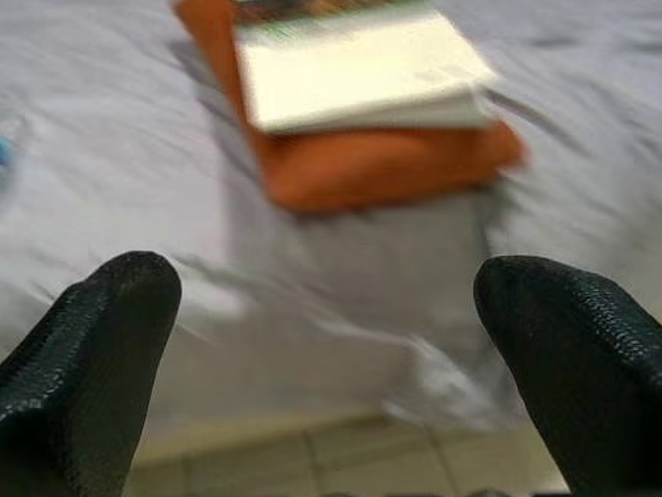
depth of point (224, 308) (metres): 0.46
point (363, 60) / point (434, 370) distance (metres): 0.31
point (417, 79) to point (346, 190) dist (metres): 0.11
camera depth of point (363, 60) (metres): 0.47
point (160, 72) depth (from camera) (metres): 0.68
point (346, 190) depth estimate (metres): 0.43
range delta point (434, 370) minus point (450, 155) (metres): 0.10
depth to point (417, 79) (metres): 0.44
